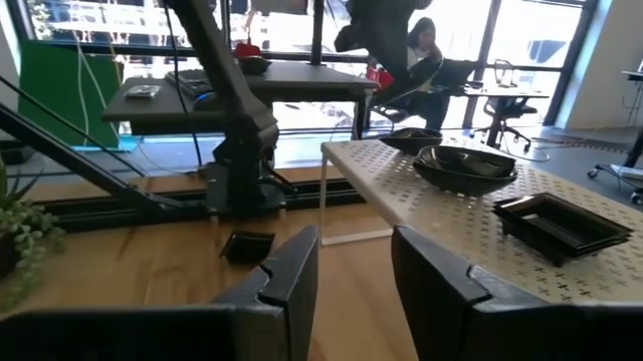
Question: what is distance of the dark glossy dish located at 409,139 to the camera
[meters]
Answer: 0.38 meters

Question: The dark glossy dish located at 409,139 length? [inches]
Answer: 3 inches

